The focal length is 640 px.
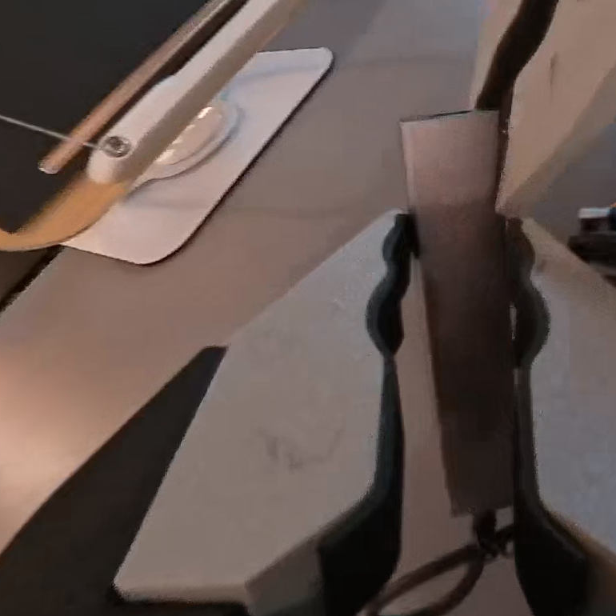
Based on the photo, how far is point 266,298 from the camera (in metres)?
0.375

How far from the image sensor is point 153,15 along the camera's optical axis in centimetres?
39.2

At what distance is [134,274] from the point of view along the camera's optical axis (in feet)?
1.536

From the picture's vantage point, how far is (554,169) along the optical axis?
0.124 metres

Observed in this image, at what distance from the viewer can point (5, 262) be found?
23.20 inches

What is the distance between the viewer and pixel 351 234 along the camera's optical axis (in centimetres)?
37.0

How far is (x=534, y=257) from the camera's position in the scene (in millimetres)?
108

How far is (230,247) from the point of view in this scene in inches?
16.81

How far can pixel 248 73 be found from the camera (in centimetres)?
56.7

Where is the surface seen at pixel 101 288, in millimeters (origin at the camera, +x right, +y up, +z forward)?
(-129, 17, 480)

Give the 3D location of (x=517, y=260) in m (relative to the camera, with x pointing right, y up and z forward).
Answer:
(0.041, 0.010, 0.117)
